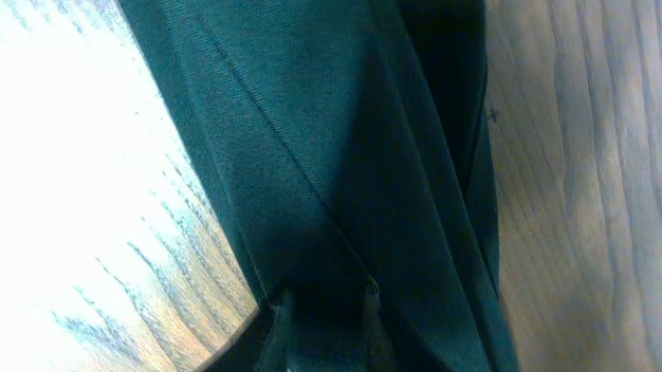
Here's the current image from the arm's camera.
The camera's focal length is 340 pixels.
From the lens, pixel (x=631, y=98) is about 15.9 centimeters away.
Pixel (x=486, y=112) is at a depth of 13.9 centimeters.
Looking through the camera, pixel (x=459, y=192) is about 13.7 centimeters away.
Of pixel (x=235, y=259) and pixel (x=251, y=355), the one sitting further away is pixel (x=235, y=259).
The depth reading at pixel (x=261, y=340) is 6.8 centimeters.
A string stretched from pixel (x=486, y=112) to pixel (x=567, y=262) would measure 9.4 centimeters.
